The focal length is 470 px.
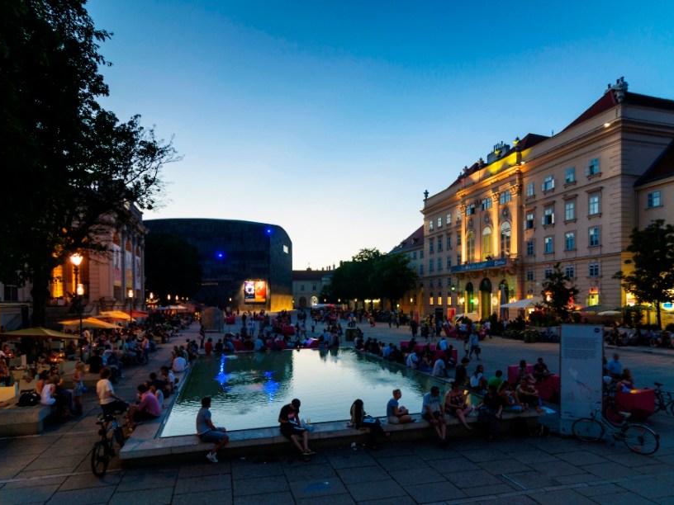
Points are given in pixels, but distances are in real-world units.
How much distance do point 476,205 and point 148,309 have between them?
41.4 m

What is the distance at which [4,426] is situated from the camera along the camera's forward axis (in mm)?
10867

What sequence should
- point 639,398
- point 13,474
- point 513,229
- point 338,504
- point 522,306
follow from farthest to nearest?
1. point 513,229
2. point 522,306
3. point 639,398
4. point 13,474
5. point 338,504

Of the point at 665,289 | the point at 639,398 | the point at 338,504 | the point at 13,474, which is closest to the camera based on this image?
the point at 338,504

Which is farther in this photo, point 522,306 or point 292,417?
point 522,306

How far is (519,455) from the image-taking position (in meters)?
9.31

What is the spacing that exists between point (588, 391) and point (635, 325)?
27245 millimetres

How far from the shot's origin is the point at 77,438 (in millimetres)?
10749

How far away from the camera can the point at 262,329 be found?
38.2 meters

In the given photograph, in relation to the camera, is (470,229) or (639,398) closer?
(639,398)

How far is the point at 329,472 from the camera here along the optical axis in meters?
8.55

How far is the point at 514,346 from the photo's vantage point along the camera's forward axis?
29276 millimetres

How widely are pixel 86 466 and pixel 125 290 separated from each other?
1669 inches

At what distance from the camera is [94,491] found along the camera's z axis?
25.6 feet

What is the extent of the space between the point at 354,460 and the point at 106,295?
124 feet

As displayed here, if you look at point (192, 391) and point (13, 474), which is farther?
point (192, 391)

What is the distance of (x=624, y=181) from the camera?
3592cm

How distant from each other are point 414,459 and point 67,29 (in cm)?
1762

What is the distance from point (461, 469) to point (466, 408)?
8.00 ft

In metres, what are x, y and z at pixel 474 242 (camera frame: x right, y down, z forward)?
(16.55, -1.23, 55.88)

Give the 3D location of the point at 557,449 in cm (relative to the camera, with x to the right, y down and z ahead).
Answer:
(461, 411, 964)

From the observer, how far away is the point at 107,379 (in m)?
11.2

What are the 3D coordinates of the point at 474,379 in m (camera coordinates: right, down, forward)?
(4.38, 4.04, 14.79)
